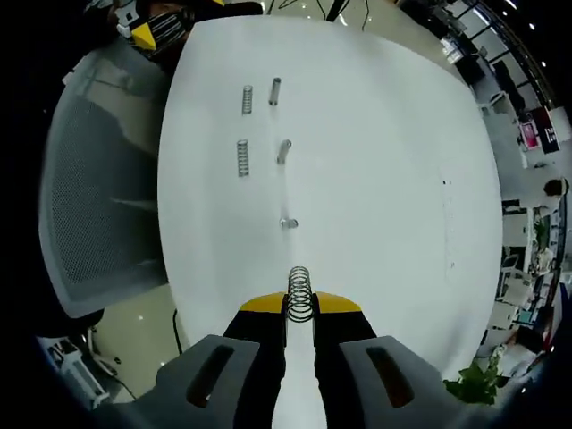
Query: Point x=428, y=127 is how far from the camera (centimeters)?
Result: 35.5 cm
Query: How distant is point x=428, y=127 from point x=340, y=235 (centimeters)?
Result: 37.5 cm
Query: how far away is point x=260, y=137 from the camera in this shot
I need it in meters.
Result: 0.270 m
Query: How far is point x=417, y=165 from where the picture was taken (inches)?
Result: 13.1 in
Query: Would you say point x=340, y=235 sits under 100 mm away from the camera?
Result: No
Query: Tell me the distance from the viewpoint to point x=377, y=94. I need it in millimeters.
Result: 325 mm
